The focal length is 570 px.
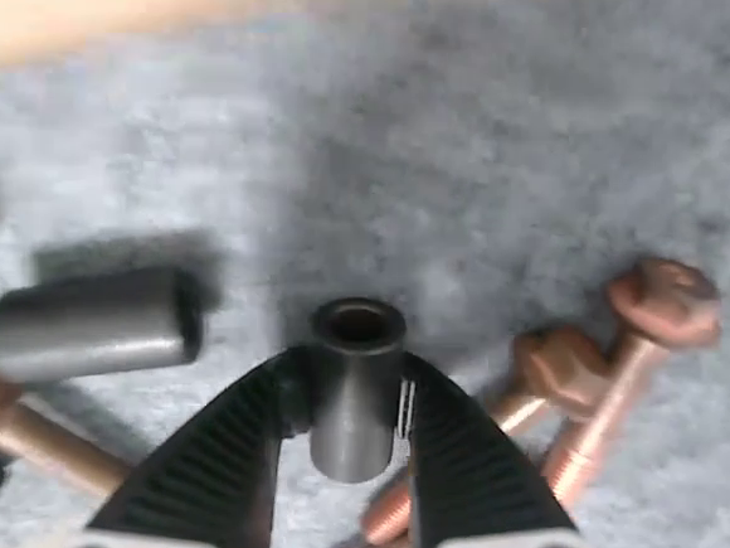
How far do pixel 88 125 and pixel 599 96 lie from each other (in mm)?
86

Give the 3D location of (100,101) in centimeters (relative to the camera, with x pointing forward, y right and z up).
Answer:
(9.6, -4.4, 2.9)

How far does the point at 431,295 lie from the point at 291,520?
0.077 m

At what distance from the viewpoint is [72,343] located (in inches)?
3.97

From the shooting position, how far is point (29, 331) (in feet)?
0.330

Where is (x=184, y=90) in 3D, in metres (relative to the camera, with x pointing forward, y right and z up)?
(0.094, -0.030, 0.030)

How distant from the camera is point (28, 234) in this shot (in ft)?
0.355

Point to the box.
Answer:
(91,10)

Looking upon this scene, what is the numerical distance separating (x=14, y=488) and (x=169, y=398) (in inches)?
2.08

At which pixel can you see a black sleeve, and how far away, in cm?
(349,415), 10.5 cm

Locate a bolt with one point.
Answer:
(560, 358)

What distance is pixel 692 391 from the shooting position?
0.414 feet

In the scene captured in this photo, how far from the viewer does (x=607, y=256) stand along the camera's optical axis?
109 mm

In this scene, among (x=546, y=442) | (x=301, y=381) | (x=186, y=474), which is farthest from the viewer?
(x=546, y=442)

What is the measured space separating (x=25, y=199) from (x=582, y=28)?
100 mm

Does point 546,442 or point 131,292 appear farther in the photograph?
point 546,442

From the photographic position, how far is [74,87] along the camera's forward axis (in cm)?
9.5

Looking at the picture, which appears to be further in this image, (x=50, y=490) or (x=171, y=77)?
(x=50, y=490)

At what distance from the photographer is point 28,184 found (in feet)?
0.338

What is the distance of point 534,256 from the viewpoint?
109mm
